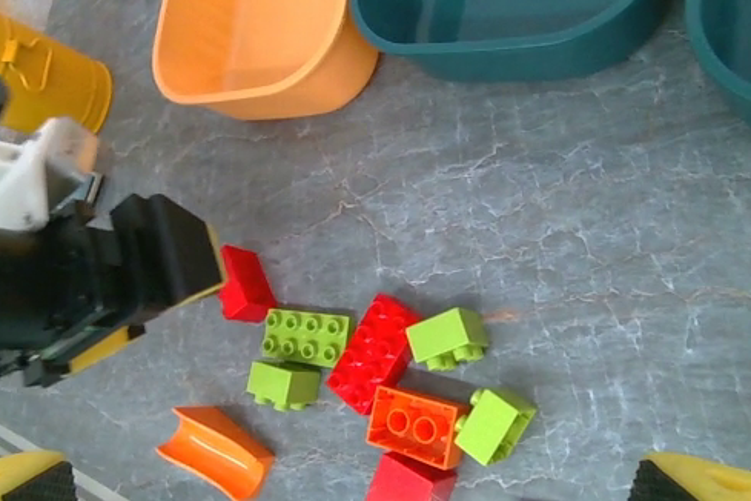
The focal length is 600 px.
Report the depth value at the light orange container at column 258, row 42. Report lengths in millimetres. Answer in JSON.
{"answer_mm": 459}
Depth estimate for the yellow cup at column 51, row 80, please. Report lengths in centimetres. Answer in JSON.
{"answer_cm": 50.4}
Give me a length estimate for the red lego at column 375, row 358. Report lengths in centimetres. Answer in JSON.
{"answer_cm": 6.4}
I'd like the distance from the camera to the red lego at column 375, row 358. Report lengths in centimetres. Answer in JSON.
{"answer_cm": 33.8}
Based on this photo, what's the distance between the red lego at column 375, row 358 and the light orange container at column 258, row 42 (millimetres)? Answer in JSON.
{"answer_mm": 266}
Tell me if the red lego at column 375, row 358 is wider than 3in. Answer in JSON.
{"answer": false}
